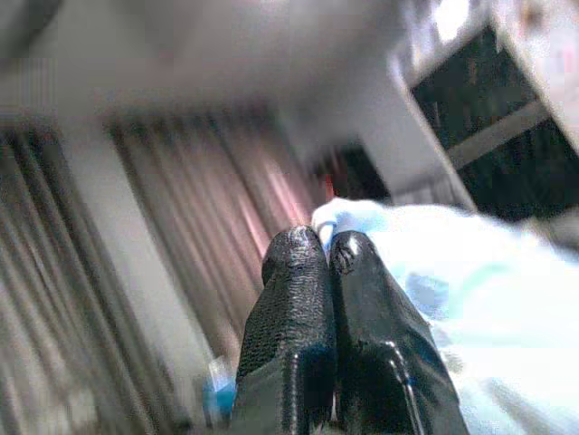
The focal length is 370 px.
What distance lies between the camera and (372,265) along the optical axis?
73 mm

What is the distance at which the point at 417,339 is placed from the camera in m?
0.059

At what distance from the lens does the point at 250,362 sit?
6.1 cm

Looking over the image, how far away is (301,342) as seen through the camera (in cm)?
6.0

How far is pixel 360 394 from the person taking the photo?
0.060m

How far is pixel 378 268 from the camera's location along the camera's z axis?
73 mm

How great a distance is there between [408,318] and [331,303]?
1.5 centimetres

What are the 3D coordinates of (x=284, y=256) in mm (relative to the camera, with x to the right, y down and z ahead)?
(-2, 7, 78)

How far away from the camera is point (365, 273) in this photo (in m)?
0.071

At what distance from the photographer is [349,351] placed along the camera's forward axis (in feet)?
0.202

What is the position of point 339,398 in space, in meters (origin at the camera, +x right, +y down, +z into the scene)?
(0.009, 0.031, 0.065)

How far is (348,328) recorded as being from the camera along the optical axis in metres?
0.064

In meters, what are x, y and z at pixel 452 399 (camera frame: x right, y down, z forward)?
(0.026, 0.028, 0.058)
